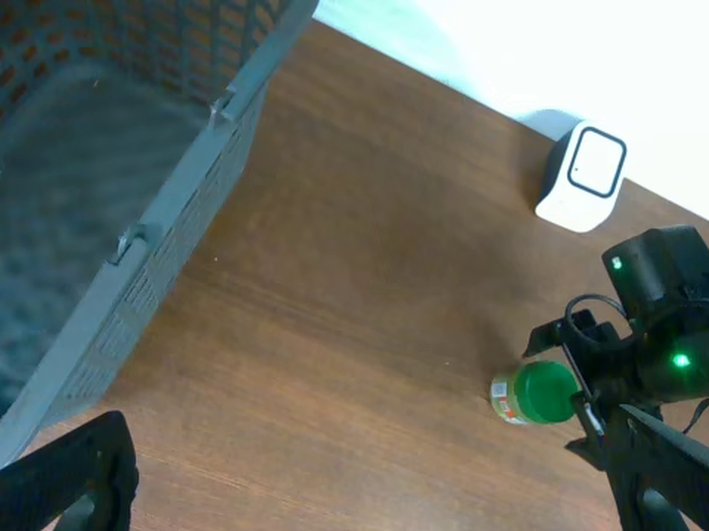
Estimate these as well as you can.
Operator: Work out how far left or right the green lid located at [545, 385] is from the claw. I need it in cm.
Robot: 17.4 centimetres right
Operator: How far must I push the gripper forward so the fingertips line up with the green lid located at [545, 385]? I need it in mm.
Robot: 310 millimetres
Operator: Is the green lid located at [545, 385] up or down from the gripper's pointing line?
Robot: down
